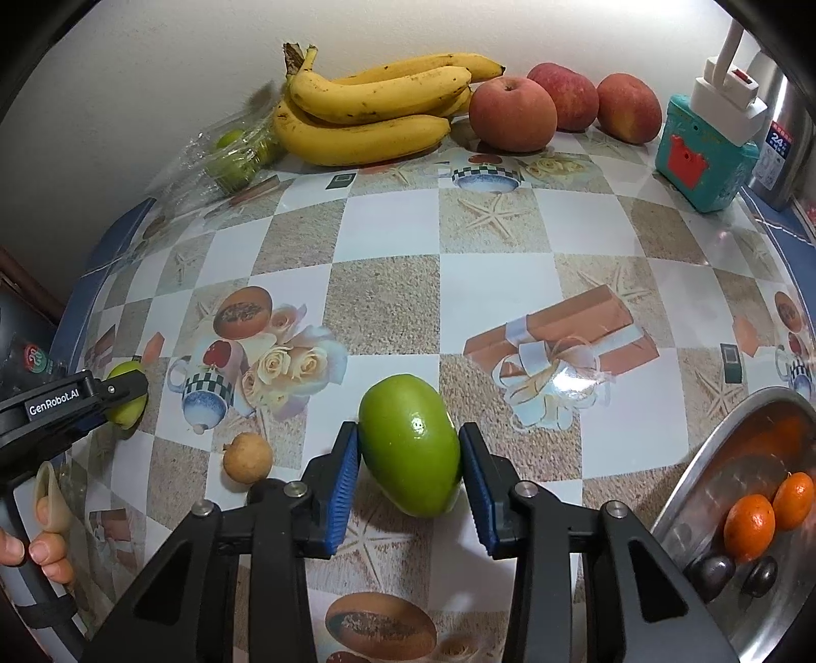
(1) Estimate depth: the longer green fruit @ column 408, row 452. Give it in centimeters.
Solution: Approximately 9.8 centimeters.
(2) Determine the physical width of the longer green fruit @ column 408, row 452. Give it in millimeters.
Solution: The longer green fruit @ column 408, row 452: about 34 millimeters.
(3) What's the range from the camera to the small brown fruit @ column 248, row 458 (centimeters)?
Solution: Approximately 12.7 centimeters.
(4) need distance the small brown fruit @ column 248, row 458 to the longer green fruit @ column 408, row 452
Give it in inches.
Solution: Straight line: 3.2 inches.
